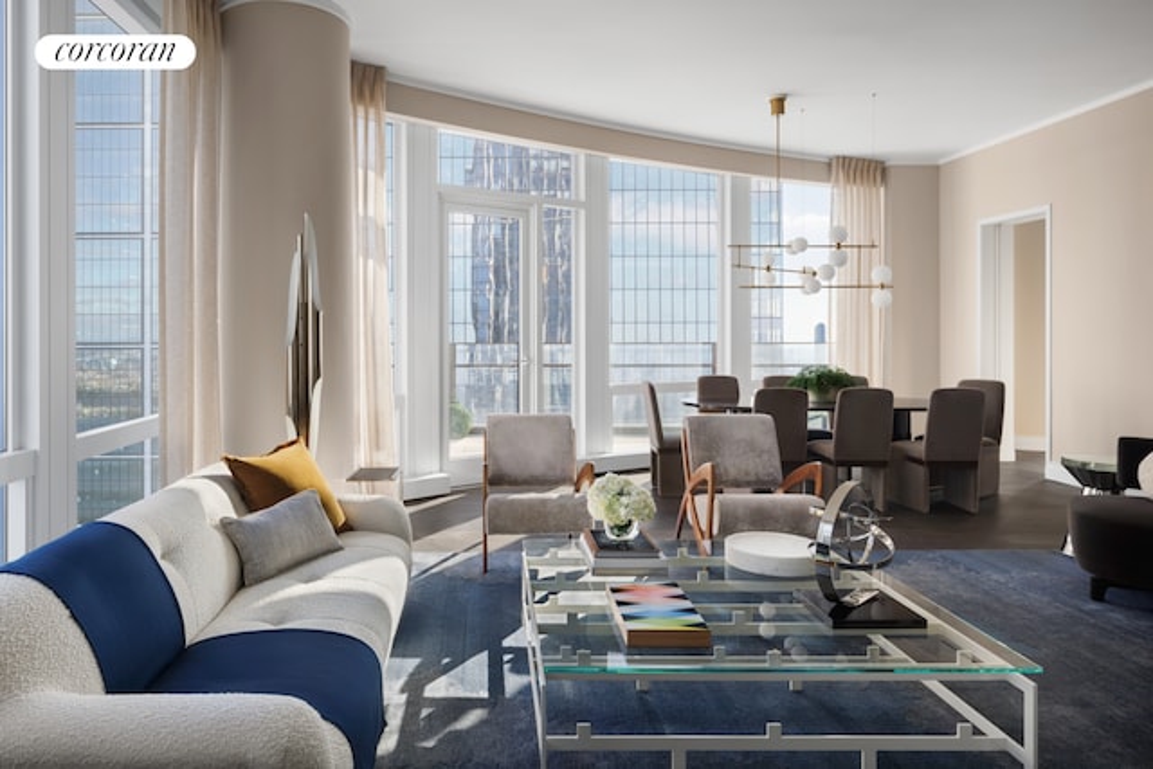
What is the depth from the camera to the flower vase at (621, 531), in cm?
339.6
